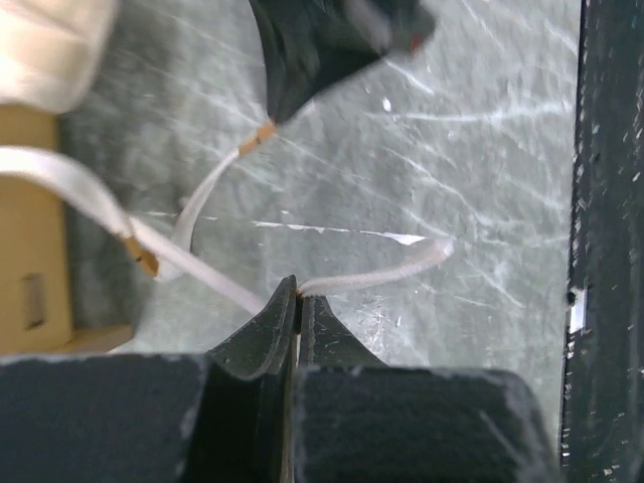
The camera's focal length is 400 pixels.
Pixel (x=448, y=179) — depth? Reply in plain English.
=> Roughly 25.8 centimeters.
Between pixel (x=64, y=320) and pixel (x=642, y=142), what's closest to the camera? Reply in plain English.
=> Pixel (x=64, y=320) is the nearer one.
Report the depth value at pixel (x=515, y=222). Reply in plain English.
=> I'd say 26.1 centimeters.
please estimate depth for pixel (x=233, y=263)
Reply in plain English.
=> 24.1 centimeters from the camera.
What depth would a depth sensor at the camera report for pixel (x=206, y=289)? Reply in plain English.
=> Roughly 23.8 centimeters from the viewpoint.
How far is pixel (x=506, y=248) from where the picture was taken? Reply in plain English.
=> 26.0 centimeters from the camera.
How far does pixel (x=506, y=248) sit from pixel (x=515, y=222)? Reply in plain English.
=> Roughly 1.8 centimeters.
